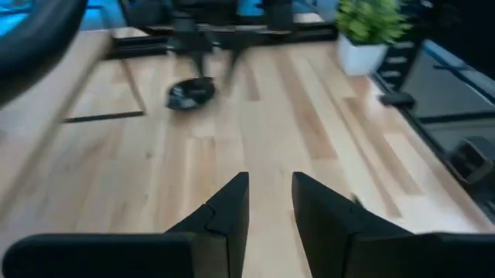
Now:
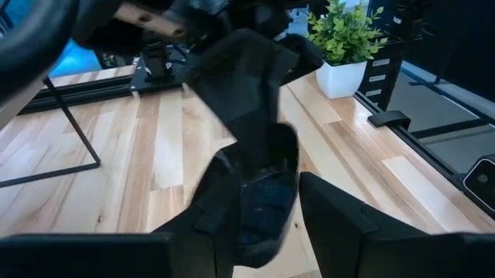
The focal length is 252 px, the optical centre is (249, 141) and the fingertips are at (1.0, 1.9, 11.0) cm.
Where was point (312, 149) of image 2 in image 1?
[325, 118]
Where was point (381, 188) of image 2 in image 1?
[378, 157]
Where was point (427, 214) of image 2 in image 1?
[411, 180]
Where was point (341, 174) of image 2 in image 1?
[346, 141]
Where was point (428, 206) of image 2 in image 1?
[414, 175]
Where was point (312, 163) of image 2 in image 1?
[324, 130]
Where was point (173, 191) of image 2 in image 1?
[207, 141]
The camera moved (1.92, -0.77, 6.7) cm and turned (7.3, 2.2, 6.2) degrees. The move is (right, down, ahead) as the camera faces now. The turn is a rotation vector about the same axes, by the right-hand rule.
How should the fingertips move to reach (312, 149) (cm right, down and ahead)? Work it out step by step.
In image 1: (325, 118)
Lens distortion: small
With the camera's turn undone = (325, 118) rotated by (-7.3, -2.2, -6.2) degrees = (313, 143)
Shift in y = 143 - 149 = -6 px, too small to triangulate
Depth ≈ 36.7 cm
Right of the camera = (x - centre x) * depth / focal length = (312 - 249) * 36.7 / 252 = 9.2 cm
Down from the camera = (y - centre y) * depth / focal length = (149 - 141) * 36.7 / 252 = 1.2 cm
Offset = (right, down, depth) - fingertips = (9.2, 1.2, 36.7) - (1.0, 1.9, 11.0) = (8.2, -0.7, 25.7) cm
Between the fingers? no
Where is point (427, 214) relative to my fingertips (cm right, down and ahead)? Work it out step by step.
In image 1: (411, 180)
Lens distortion: small
With the camera's turn undone = (411, 180) rotated by (-7.3, -2.2, -6.2) degrees = (406, 195)
Shift in x = 406 - 427 = -21 px
Pixels from centre = 406 - 249 = 157 px
Depth = (focal length * move right - pixels from centre * move ahead) / shift = (252 * 1.92 - 157 * 6.7) / (-21) = (483.84 - 1051.9) / (-21) = -568.06 / (-21) = 27.1 cm
Right of the camera ≈ 19.5 cm
Down from the camera ≈ 7.9 cm
Offset = (right, down, depth) - fingertips = (19.5, 7.9, 27.1) - (1.0, 1.9, 11.0) = (18.5, 6.0, 16.1) cm
Between the fingers? no
